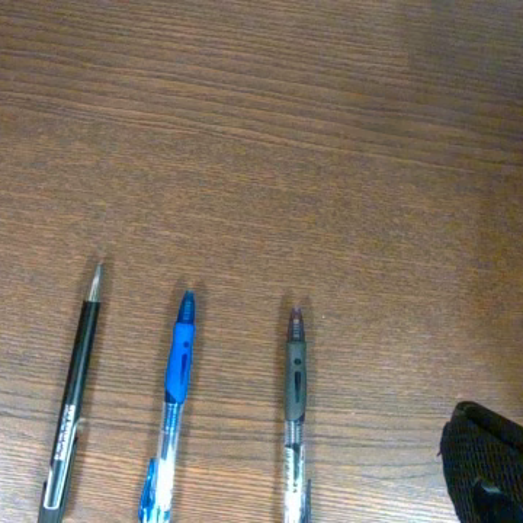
Would a small move of the gripper to the camera's right take it farther from the black pen @ <66, 436>? Answer: yes
Nudging the black pen @ <66, 436> sideways with fingers on its left side in the camera's view: away from the gripper or toward the gripper? Answer: toward the gripper
Trimming the picture strip by strip from its bottom, does the grey pen @ <295, 376> survive longer than the blue pen @ <159, 481>? Answer: yes
If the grey pen @ <295, 376> and the blue pen @ <159, 481> got mixed up and traded places, where would the blue pen @ <159, 481> sit relative to the grey pen @ <295, 376> afterward, left or right? Answer: right
A horizontal line sweeps down the photo from the top edge. Which of the grey pen @ <295, 376> or the blue pen @ <159, 481> does it touch first? Answer: the grey pen
Looking at this photo, which side of the grey pen @ <295, 376> holds the blue pen @ <159, 481>, left or right? Answer: left
